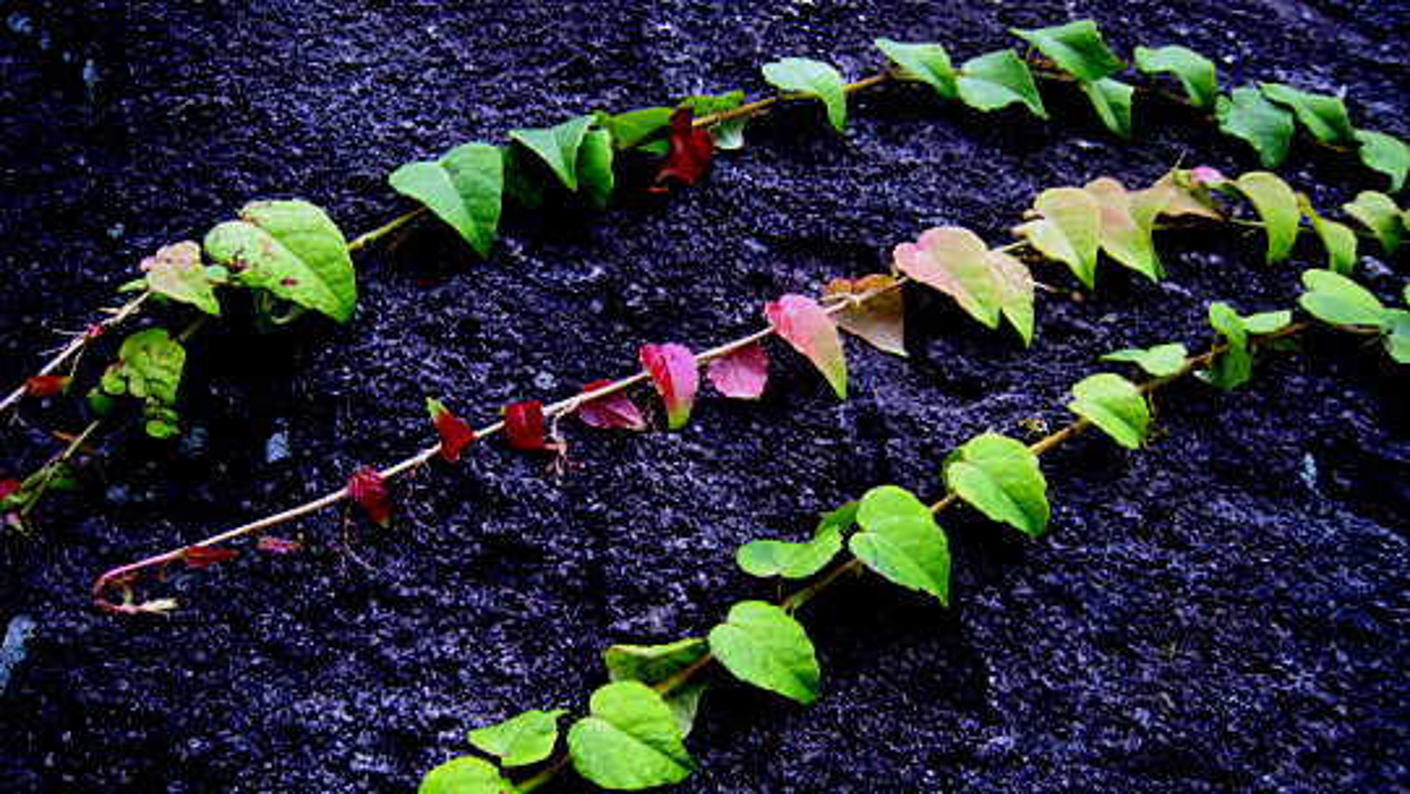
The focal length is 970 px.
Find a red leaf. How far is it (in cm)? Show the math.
Position in the image: (810, 335)
Opposite edges: (782, 299), (844, 398)
Apparent size = √((844 − 782)² + (398 − 299)²) = 117 px
True size ≈ 3.7 cm
Distance = focal length × true size / apparent size = 970 × 3.7 / 117 = 30.7 cm
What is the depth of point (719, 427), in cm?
31.1
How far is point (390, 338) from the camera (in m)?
0.315
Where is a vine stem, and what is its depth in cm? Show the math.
Position in the image: (421, 458)
Opposite edges: (92, 591), (907, 278)
Apparent size = √((907 − 92)² + (591 − 278)²) = 873 px
True size ≈ 25.2 cm
Distance = focal length × true size / apparent size = 970 × 25.2 / 873 = 28.0 cm
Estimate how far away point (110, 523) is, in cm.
29.0
